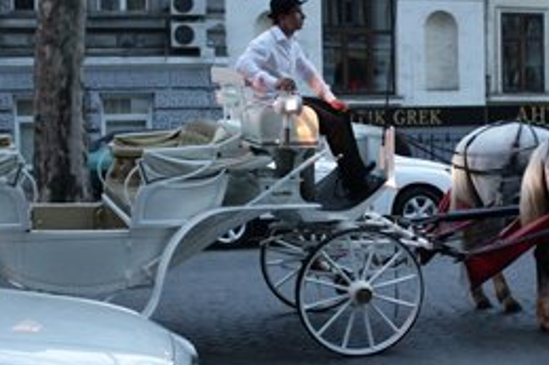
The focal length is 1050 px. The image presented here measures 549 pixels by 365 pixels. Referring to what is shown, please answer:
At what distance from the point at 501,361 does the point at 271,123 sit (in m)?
2.45

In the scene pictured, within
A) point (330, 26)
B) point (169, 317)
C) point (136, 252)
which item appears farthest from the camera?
point (330, 26)

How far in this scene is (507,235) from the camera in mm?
8565

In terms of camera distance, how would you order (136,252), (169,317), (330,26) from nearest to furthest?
1. (136,252)
2. (169,317)
3. (330,26)

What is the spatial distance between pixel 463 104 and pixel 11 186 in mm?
18392

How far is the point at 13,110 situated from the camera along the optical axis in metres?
21.5

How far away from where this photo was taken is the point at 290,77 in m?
8.22

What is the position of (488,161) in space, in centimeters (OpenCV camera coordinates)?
(198, -19, 962)

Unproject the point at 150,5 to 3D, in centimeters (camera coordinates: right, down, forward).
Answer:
(-261, -376, 2238)

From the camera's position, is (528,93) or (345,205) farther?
(528,93)

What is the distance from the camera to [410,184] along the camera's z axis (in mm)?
14864

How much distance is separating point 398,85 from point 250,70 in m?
16.1

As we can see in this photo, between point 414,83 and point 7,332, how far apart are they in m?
20.3

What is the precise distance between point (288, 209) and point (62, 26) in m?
3.71

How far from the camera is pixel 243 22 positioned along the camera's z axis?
2271 cm

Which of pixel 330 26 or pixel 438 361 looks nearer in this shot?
pixel 438 361

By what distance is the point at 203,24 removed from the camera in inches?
875

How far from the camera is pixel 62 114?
10.2m

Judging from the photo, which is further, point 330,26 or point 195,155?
point 330,26

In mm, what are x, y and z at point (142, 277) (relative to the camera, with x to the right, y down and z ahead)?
(-899, 649, 7234)

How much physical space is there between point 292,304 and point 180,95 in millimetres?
13458

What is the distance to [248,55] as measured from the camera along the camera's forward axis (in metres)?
8.24

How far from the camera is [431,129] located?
2404 centimetres
